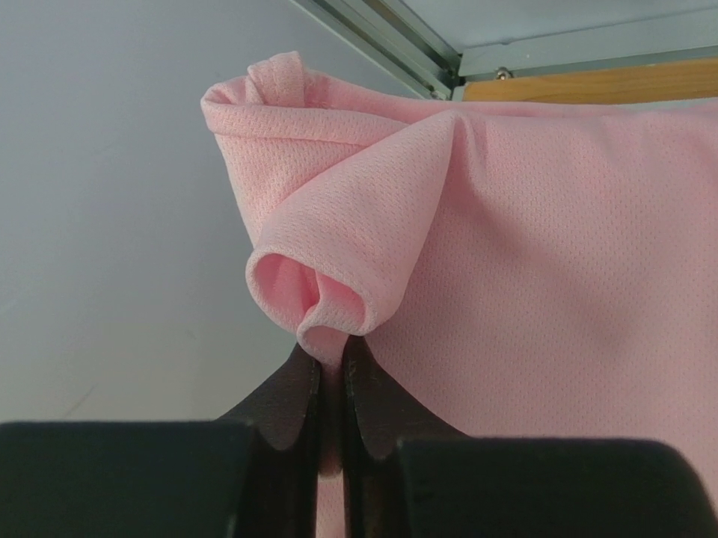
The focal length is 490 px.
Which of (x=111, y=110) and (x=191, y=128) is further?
(x=191, y=128)

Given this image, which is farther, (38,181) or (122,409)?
(122,409)

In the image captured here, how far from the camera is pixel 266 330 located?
0.32m

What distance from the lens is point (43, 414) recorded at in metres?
0.23

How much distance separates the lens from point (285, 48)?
0.29 m

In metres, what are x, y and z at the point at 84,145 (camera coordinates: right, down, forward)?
(-0.132, -0.060, 0.227)

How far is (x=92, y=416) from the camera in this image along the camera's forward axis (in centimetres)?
25.1

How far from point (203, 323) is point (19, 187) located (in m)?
0.12

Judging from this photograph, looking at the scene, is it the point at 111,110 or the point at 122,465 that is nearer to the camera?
the point at 122,465

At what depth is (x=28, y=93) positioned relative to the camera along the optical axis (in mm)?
207

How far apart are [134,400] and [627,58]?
0.34m

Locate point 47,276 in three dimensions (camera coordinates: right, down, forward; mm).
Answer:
(-150, 4, 225)

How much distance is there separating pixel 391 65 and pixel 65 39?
20.1 centimetres

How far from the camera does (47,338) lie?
230 millimetres

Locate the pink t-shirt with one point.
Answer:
(570, 270)

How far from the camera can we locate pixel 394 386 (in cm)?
9.6

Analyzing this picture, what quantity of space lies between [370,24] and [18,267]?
24.0 centimetres

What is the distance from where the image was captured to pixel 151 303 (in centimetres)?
26.4
